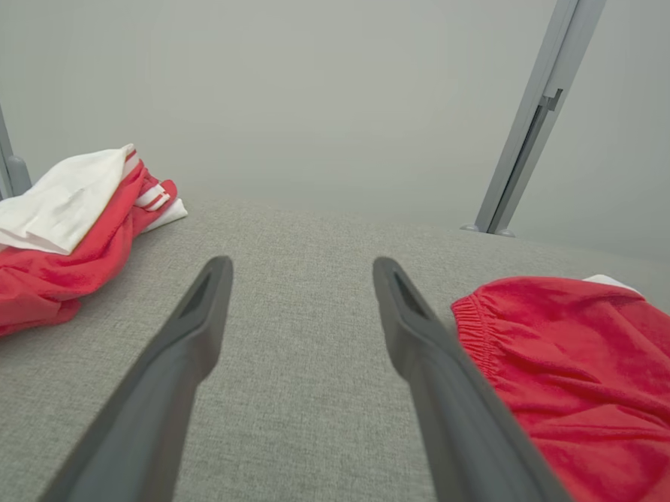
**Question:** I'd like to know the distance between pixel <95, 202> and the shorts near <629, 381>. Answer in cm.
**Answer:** 36.8

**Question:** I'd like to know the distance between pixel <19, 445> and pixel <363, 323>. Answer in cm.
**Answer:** 20.2

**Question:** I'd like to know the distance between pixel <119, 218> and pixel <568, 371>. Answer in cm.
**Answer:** 31.5

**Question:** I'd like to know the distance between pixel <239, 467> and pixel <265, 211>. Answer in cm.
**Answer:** 28.3

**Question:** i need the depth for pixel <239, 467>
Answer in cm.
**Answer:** 17.1

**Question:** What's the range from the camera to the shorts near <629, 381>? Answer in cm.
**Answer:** 22.0

